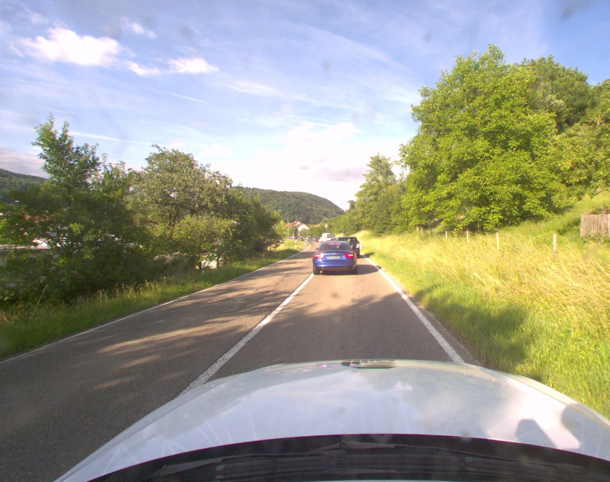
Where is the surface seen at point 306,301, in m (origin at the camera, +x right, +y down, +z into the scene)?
(0.10, 1.43, 7.99)

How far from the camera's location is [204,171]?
21171 millimetres

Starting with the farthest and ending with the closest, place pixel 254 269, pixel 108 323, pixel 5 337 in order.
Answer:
1. pixel 254 269
2. pixel 108 323
3. pixel 5 337

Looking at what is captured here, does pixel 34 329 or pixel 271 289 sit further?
pixel 271 289

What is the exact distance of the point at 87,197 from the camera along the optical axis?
10.2 meters

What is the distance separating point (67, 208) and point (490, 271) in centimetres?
1163

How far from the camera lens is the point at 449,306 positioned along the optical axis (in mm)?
6249

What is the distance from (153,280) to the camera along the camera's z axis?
11.7 metres

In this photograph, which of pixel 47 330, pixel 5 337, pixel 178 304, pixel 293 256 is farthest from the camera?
pixel 293 256

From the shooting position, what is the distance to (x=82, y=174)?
10.8m

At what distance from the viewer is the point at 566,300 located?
15.7ft

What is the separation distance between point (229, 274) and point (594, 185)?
13.8 m

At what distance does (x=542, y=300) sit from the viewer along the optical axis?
533 cm

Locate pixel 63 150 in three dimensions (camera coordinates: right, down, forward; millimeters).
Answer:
(-6522, -2500, 10442)

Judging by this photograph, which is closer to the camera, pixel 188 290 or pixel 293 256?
pixel 188 290

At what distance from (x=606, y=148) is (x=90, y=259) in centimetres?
1655

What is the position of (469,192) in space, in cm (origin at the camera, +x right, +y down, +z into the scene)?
(909, -264, 1658)

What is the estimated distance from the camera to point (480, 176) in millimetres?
17219

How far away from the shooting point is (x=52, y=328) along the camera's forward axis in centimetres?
637

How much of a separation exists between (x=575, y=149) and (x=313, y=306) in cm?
1161

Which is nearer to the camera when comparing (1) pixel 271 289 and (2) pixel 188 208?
(1) pixel 271 289

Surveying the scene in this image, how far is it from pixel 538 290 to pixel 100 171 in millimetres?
12094

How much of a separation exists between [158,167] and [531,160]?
22.7 meters
